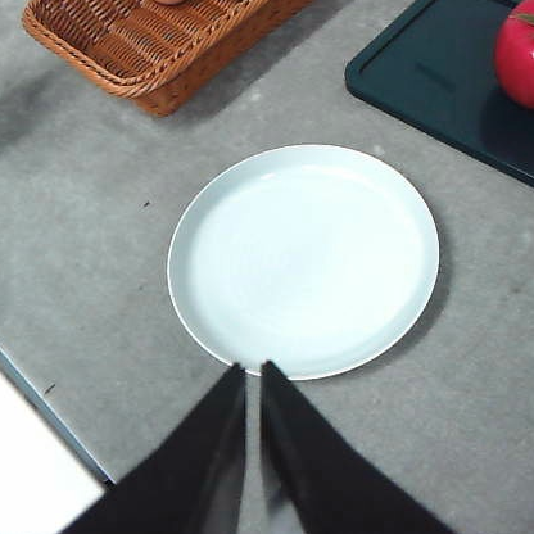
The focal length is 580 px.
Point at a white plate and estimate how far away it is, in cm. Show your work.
Pixel: (304, 256)
Edge pixels: (168, 261), (438, 261)
Apparent size = 438 - 168 = 270 px
Physical size ≈ 18.3 cm
Depth = focal length · physical size / apparent size = 580 · 18.3 / 270 = 39.3 cm
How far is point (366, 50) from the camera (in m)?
0.49
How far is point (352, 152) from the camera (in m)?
0.43
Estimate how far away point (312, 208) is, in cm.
42.5
